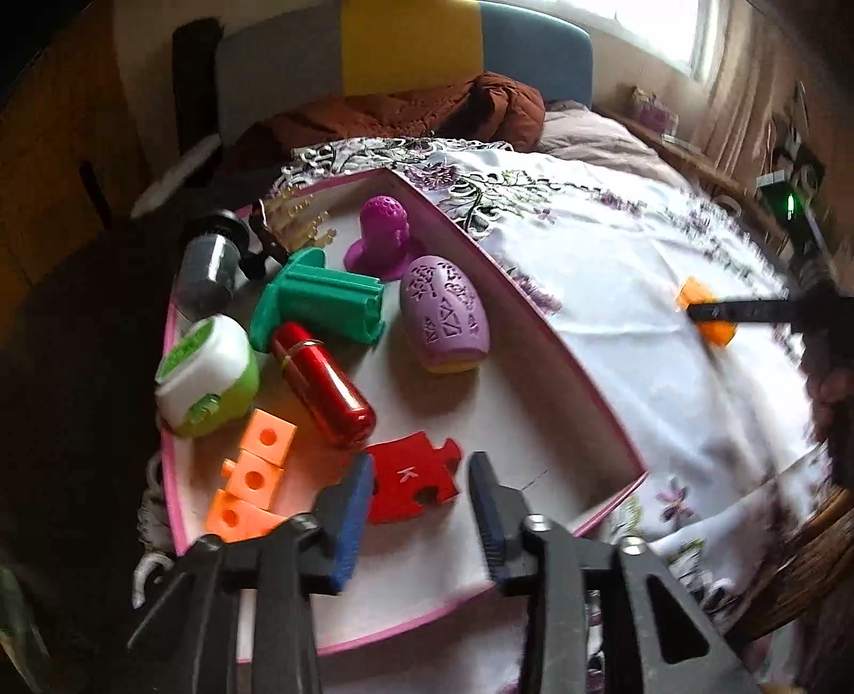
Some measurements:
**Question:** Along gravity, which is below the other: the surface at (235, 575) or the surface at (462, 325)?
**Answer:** It's the surface at (462, 325).

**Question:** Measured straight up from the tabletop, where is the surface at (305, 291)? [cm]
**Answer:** It's 3.0cm up.

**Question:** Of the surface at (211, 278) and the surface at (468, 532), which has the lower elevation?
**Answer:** It's the surface at (468, 532).

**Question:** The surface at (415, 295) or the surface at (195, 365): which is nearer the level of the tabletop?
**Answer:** It's the surface at (415, 295).

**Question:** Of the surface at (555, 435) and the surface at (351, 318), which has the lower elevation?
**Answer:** It's the surface at (555, 435).

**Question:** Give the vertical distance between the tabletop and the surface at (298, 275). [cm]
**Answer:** It's 3.2cm up.

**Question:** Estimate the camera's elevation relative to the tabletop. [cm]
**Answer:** It's 13.9cm up.

